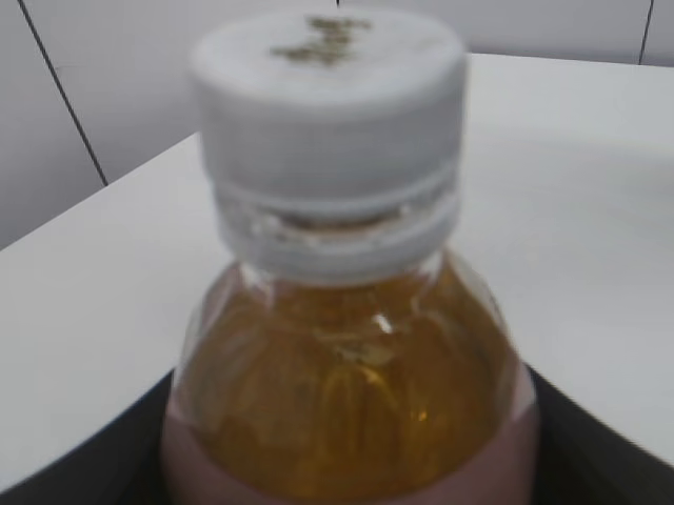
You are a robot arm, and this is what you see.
Let me know whether the surface at (x=92, y=89) is farther from the camera than 10 inches. (yes/no)
Yes

Let me know whether the surface at (x=44, y=61) is farther from the camera than 10 inches. (yes/no)
Yes

Let me know whether the surface at (x=498, y=187) is farther from the camera than 20 inches. (yes/no)
No

Let me know whether the surface at (x=661, y=197) is farther from the camera than 6 inches. (yes/no)
Yes

Let me know whether the surface at (x=519, y=319) is farther from the camera than 5 inches. (yes/no)
Yes

Let me know whether the surface at (x=152, y=36) is farther from the camera than 30 inches. (yes/no)
No

How much distance lies between the surface at (x=519, y=319) and the surface at (x=44, y=61), point to point? (Unit: inches)
Around 16.8 inches.

Find the depth of the surface at (x=124, y=351). (Unit: inches)
The surface at (x=124, y=351) sits about 11.9 inches away.

